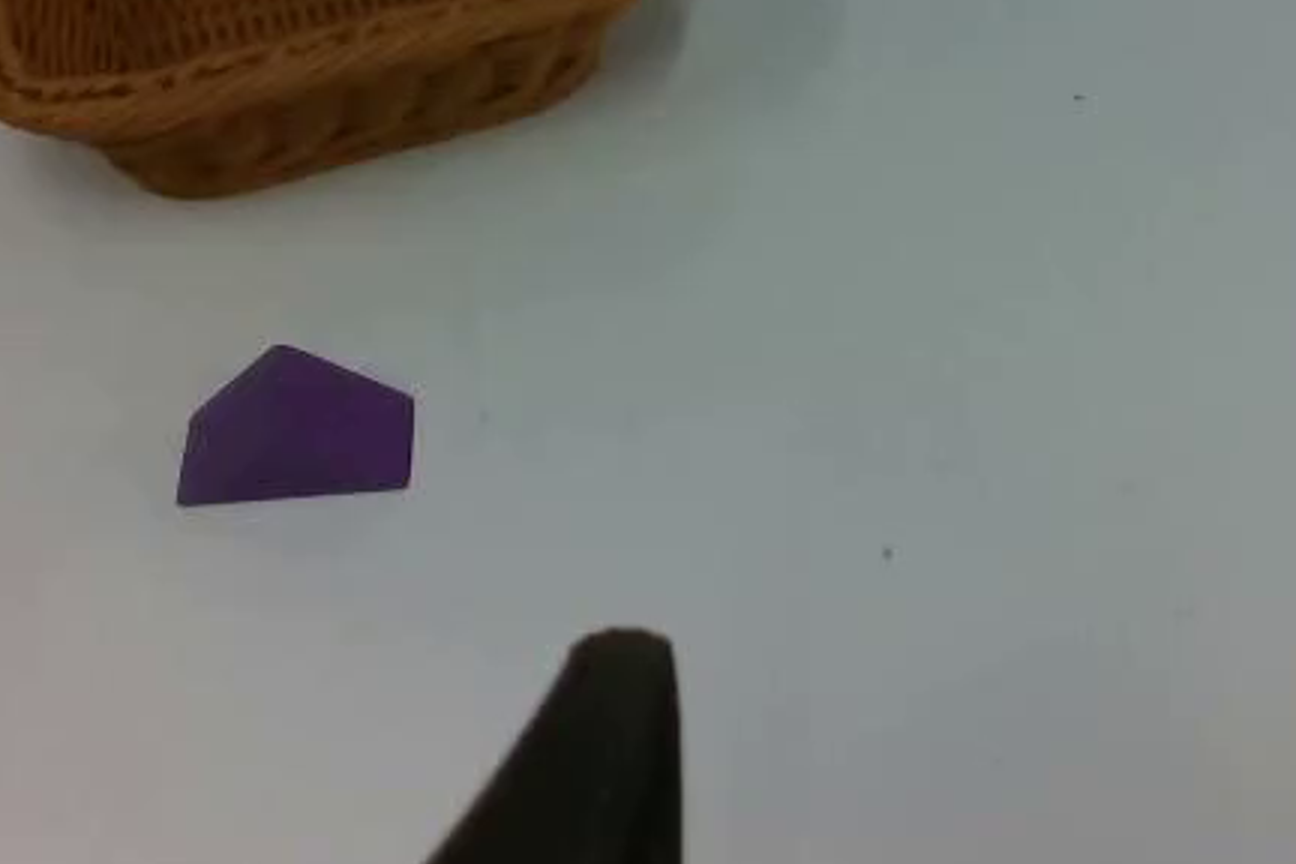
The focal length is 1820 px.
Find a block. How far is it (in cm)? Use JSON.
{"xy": [298, 433], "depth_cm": 47.5}
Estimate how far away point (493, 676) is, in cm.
42.8
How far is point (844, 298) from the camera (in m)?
0.501
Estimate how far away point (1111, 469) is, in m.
0.461
